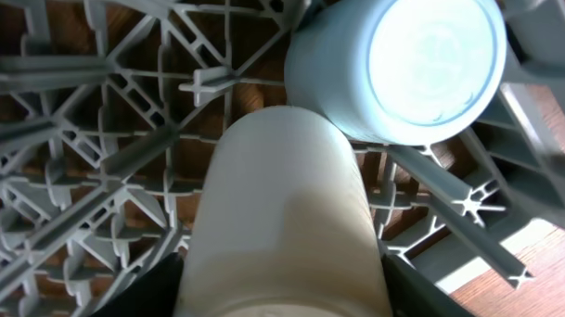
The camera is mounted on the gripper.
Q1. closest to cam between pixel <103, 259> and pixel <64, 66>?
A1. pixel <64, 66>

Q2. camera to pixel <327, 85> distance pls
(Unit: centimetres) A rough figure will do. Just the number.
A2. 12

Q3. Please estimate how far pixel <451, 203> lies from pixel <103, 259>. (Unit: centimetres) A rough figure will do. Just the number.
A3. 23

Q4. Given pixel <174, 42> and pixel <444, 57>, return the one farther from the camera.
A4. pixel <174, 42>

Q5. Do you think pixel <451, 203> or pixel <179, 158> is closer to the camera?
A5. pixel <451, 203>

